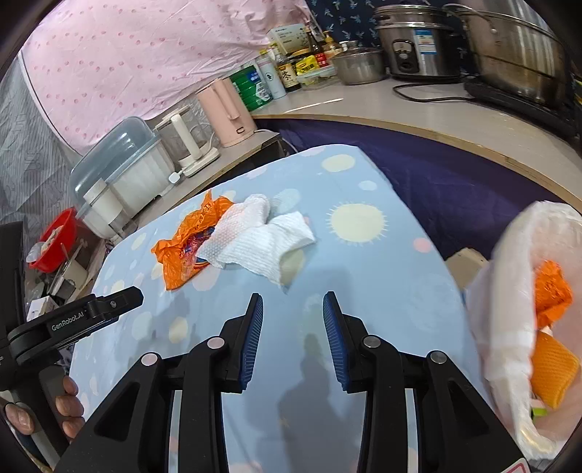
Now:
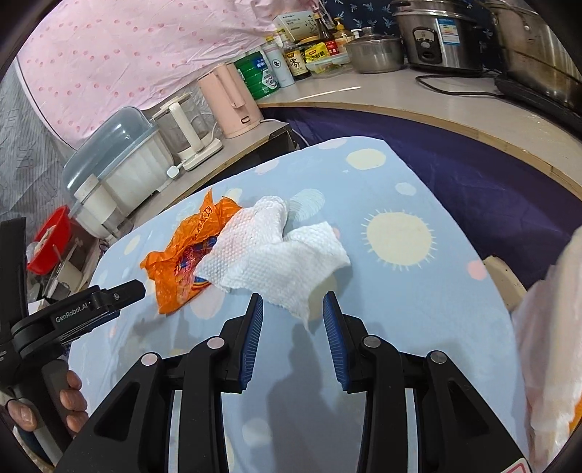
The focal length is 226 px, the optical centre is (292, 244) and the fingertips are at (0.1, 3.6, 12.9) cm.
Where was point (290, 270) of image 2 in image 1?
[268, 245]
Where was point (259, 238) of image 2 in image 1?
[247, 226]
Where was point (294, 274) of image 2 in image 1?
[271, 248]
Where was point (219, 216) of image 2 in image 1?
[216, 210]
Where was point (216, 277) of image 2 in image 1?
[213, 257]
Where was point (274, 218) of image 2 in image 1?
[258, 209]
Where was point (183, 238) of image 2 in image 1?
[187, 229]
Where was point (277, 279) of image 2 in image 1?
[259, 253]
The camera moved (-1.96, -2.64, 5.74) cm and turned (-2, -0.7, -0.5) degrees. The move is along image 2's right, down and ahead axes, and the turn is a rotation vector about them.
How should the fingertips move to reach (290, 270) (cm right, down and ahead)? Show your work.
In image 1: (268, 245)
Lens distortion: small
With the camera's turn undone = (268, 245) rotated by (2, 0.7, 0.5) degrees = (271, 237)
Parallax in y = 237 - 270 = -33 px
Pixels from centre = 237 - 244 = -7 px
Depth = (focal length * move down - pixels from centre * move ahead) / parallax = (226 * (-2.64) - (-7) * 5.74) / (-33) = (-596.64 - (-40.18)) / (-33) = -556.46 / (-33) = 16.9 cm
Right of the camera = (x - centre x) * depth / focal length = (290 - 292) * 16.9 / 226 = -0.1 cm
Down from the camera = (y - centre y) * depth / focal length = (270 - 244) * 16.9 / 226 = 1.9 cm
From the fingertips = (right, down, depth) - fingertips = (-0.1, 1.9, 16.9) - (0.1, 3.6, 12.9) = (-0.2, -1.7, 4.0) cm
If I closed now, would that point be between the fingertips? no
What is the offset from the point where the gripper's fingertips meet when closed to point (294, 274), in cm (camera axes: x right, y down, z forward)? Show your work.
In image 1: (271, 248)
Lens distortion: small
With the camera's turn undone = (271, 248) rotated by (2, 0.7, 0.5) degrees = (274, 240)
Parallax in y = 240 - 274 = -34 px
Pixels from centre = 240 - 244 = -4 px
Depth = (focal length * move down - pixels from centre * move ahead) / parallax = (226 * (-2.64) - (-4) * 5.74) / (-34) = (-596.64 - (-22.96)) / (-34) = -573.68 / (-34) = 16.9 cm
Right of the camera = (x - centre x) * depth / focal length = (294 - 292) * 16.9 / 226 = 0.1 cm
Down from the camera = (y - centre y) * depth / focal length = (274 - 244) * 16.9 / 226 = 2.2 cm
From the fingertips = (right, down, depth) - fingertips = (0.1, 2.2, 16.9) - (0.1, 3.6, 12.9) = (0.0, -1.4, 4.0) cm
If I closed now, would that point be between the fingertips? no
